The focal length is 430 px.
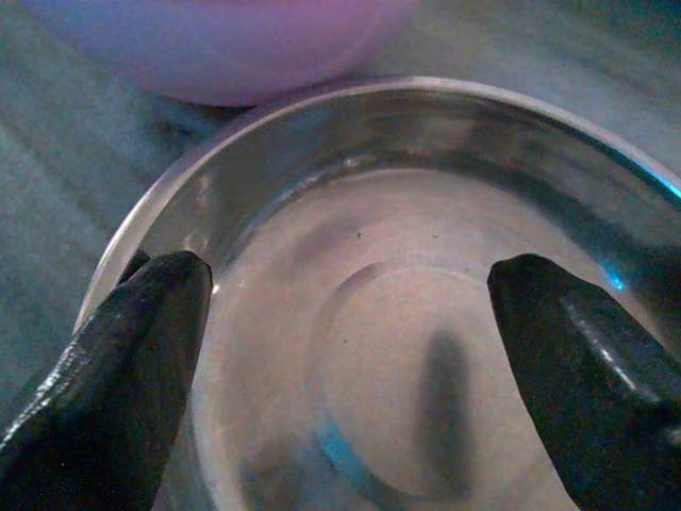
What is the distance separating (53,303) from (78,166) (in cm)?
4.8

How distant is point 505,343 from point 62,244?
4.84 inches

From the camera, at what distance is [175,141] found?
0.474ft

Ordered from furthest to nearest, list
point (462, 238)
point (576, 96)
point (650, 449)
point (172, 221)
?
point (576, 96), point (462, 238), point (172, 221), point (650, 449)

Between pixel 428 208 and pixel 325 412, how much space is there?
6.8 cm

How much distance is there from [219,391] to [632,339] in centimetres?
8.9

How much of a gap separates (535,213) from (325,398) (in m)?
0.09

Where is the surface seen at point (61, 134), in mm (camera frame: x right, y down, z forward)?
(-95, -39, 144)

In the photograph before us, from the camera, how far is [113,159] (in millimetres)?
140

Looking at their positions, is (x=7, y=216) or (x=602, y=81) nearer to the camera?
(x=7, y=216)

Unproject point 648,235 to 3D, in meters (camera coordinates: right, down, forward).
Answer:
(0.087, -0.004, 0.122)

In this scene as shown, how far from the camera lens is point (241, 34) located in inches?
4.28

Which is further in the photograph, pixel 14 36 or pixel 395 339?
pixel 14 36

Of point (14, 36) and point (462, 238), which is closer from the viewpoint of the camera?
point (462, 238)

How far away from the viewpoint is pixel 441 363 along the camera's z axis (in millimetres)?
114

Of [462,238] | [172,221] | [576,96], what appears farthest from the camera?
[576,96]

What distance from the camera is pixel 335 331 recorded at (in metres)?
0.12

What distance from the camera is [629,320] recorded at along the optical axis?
0.214 ft

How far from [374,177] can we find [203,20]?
0.06 m

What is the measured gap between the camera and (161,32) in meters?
0.10

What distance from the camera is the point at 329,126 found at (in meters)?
0.13

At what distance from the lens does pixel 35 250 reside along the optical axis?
0.12 metres

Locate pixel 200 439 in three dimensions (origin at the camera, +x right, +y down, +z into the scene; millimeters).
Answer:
(-32, 43, 97)
